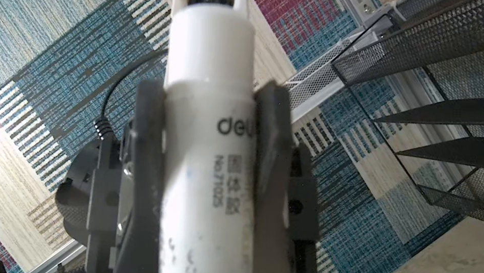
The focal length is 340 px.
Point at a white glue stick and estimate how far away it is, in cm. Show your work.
Position in the image: (209, 102)
Edges: (164, 186), (252, 189)
Span in pixels = √((252 − 164)² + (189 − 186)²) = 88 px
Real span ≈ 2.1 cm
Depth = focal length × real span / span in pixels = 340 × 2.1 / 88 = 8.1 cm
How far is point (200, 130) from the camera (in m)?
0.080
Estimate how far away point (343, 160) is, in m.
0.702
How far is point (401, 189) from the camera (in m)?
0.709
